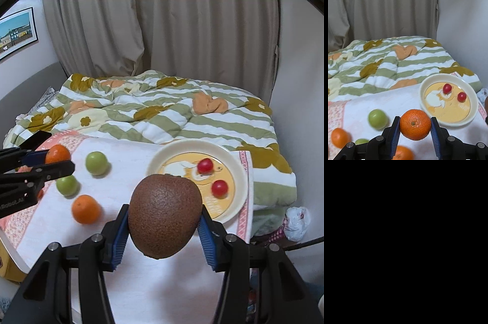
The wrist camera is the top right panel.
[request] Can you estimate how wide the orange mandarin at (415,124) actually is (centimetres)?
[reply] ~3.3 centimetres
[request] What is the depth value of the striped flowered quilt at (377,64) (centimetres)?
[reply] ~71.3 centimetres
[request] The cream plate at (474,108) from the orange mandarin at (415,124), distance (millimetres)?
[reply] ~262 millimetres
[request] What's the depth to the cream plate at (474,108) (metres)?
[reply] ~0.281 metres
